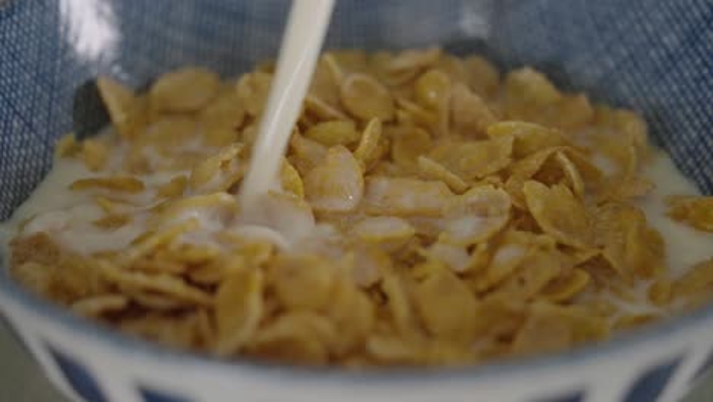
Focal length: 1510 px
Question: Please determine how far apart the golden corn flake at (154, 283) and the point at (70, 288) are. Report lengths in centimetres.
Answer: 2.1 cm.

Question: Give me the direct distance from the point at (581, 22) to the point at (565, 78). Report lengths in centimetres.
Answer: 1.5 cm.

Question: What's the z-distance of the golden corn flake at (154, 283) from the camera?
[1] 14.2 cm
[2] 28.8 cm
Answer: [2] 28.8 cm

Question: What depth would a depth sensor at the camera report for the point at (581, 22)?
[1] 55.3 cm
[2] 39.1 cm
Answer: [2] 39.1 cm

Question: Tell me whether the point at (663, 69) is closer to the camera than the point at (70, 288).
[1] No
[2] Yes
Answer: [1] No

